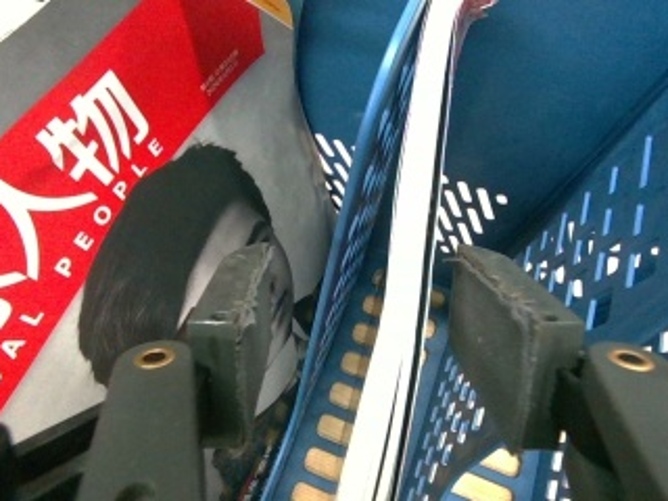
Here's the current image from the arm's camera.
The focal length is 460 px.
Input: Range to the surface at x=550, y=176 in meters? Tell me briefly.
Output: Around 0.214 m.
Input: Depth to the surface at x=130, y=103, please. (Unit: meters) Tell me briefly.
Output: I'd say 0.136 m.
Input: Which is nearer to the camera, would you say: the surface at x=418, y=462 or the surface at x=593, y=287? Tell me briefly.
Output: Should be the surface at x=593, y=287.
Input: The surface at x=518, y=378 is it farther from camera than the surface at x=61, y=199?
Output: No
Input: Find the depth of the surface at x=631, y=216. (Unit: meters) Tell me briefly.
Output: Around 0.144 m.
